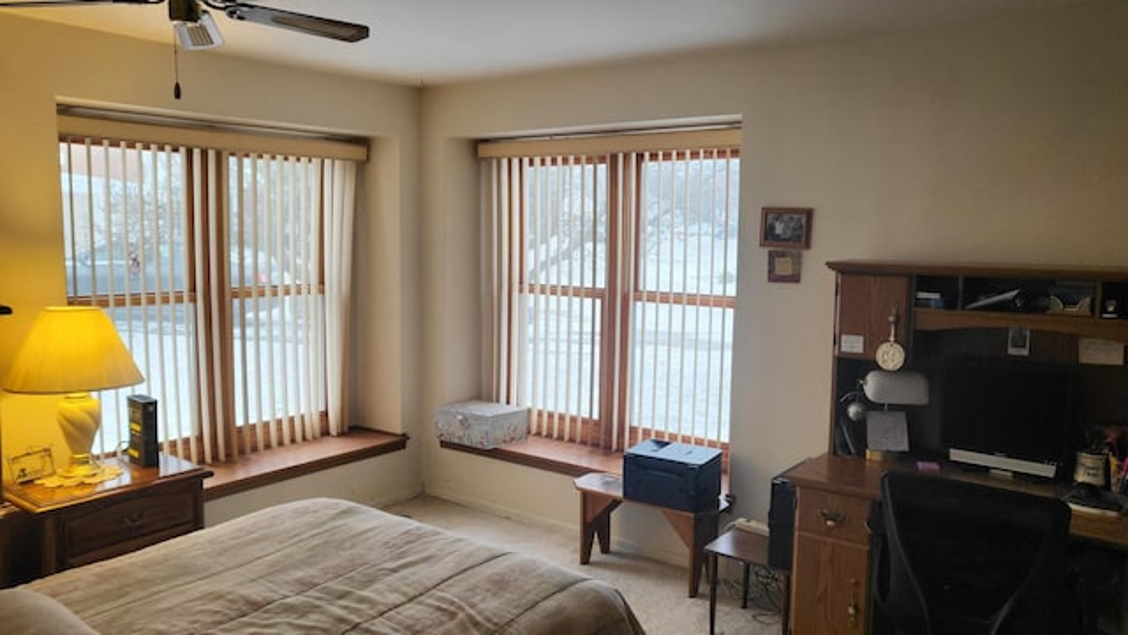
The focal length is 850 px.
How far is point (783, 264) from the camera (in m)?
3.734
